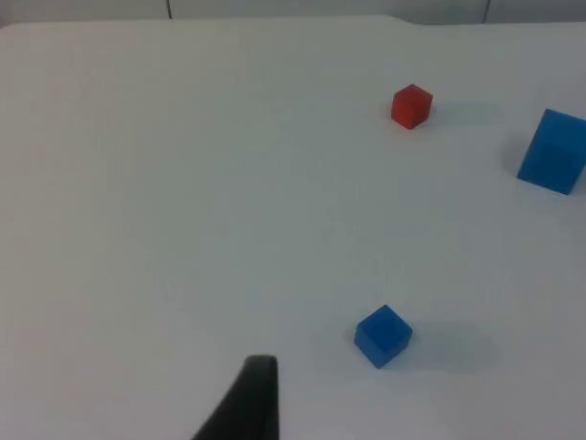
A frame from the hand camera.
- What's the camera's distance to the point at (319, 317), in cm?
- 45.5 cm.
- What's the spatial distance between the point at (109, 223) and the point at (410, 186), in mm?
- 274 mm.
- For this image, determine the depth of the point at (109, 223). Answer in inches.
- 20.3 in.
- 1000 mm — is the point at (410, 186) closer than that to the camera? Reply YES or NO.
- YES.
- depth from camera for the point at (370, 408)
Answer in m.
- 0.408 m.
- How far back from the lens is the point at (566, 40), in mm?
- 713 mm.
